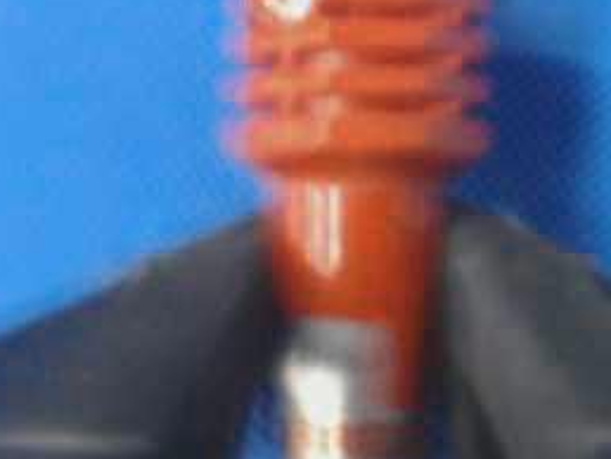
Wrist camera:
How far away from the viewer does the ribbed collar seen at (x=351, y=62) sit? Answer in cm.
14.2 cm
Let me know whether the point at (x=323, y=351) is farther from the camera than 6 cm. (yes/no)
yes
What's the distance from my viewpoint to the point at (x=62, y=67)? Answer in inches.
5.9 in
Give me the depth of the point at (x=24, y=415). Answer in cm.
9.2 cm
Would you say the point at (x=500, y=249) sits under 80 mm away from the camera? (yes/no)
no
